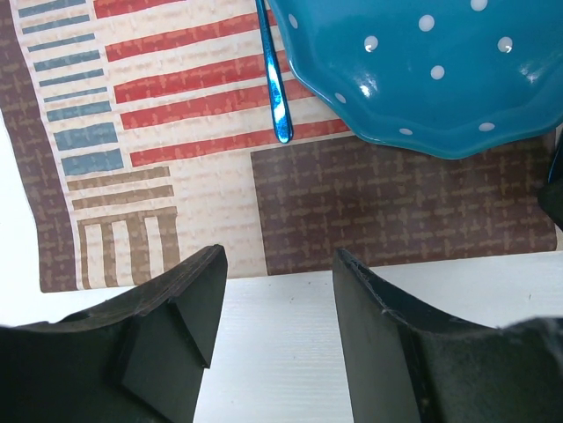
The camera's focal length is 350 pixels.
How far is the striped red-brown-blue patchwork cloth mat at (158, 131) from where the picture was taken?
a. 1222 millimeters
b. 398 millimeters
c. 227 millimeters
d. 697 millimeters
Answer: c
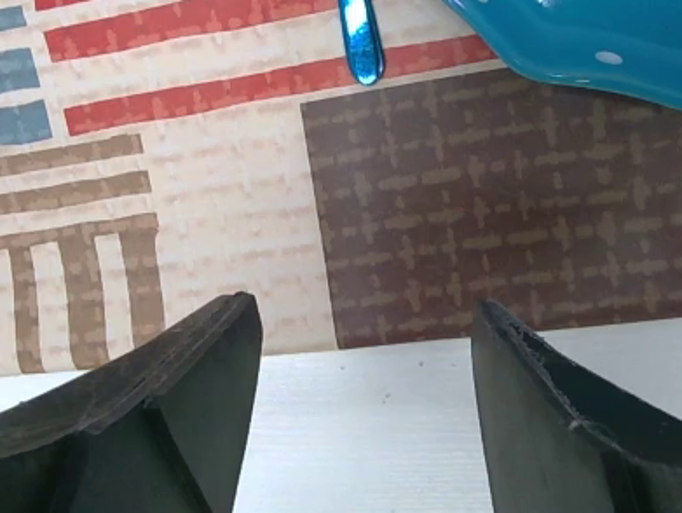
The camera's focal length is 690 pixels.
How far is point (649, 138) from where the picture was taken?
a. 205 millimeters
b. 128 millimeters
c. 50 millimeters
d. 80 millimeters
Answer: a
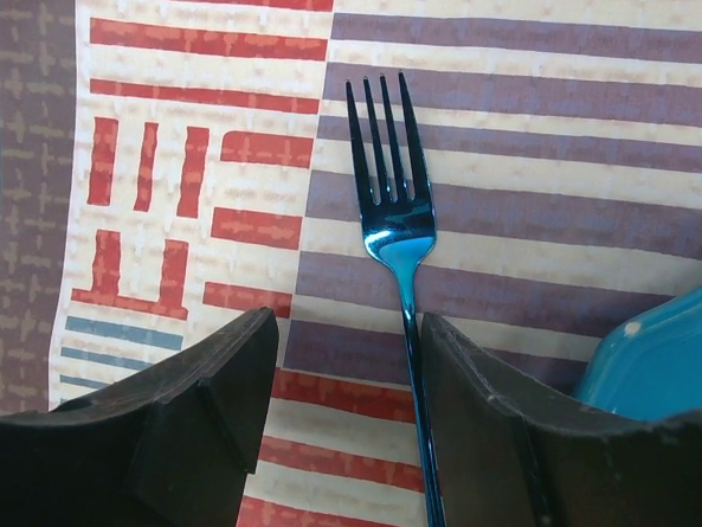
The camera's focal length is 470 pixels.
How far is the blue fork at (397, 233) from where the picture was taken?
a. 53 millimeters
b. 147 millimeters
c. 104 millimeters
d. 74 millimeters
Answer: b
